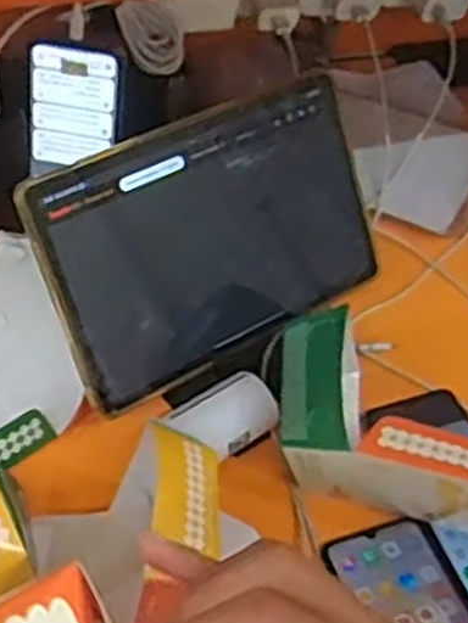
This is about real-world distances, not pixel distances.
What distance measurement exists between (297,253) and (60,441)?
0.745ft

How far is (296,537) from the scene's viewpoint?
0.660 metres

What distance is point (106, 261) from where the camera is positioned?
623mm

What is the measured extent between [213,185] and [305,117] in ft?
0.281

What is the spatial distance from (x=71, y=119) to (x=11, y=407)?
0.244 meters

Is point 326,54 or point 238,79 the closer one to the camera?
point 238,79

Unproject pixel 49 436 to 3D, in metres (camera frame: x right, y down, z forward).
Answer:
(-0.134, 0.090, 0.671)

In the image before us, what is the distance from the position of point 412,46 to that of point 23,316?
1.753 ft

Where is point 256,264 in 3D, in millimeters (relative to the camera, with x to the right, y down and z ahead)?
(16, -35, 693)

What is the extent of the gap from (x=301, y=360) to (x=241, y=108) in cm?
18.2

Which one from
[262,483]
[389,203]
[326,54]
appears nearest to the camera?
[262,483]

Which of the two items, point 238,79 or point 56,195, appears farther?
point 238,79

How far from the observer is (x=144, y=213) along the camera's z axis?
632 millimetres

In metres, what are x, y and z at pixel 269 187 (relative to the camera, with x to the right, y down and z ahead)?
(0.026, -0.091, 0.686)

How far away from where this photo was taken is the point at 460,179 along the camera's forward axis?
871mm

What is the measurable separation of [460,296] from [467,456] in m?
0.270

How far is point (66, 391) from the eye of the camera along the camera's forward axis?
2.238 ft

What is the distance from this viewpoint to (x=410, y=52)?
3.298 ft

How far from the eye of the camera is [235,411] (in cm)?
67.8

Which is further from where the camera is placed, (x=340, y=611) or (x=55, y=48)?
(x=55, y=48)

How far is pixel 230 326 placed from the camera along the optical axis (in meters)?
0.690

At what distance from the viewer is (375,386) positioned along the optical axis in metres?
0.735

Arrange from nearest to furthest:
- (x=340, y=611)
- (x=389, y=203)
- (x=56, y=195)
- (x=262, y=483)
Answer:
(x=340, y=611), (x=56, y=195), (x=262, y=483), (x=389, y=203)
